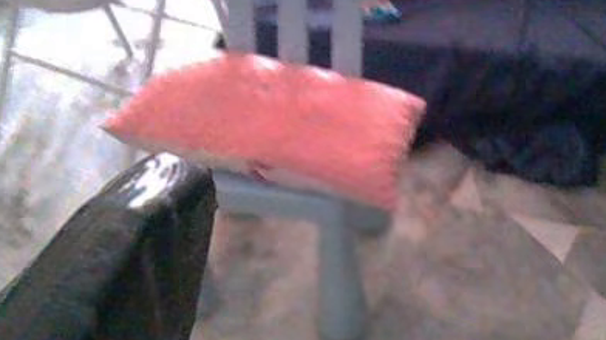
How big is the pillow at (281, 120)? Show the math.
Physical size ~ 40.2 cm
Edge pixels: (145, 86), (406, 153)
Size in the image = sqrt((406 - 145)**2 + (153 - 86)**2) = 269 px
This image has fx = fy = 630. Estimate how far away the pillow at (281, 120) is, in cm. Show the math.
Depth = focal length * physical size / size in the image = 630 * 40.2 / 269 = 94.1 cm
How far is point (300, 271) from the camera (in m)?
1.094
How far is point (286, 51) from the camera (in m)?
1.014
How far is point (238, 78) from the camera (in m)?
0.938
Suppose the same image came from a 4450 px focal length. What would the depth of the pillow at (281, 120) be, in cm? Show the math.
Depth = focal length * physical size / size in the image = 4450 * 40.2 / 269 = 665.0 cm
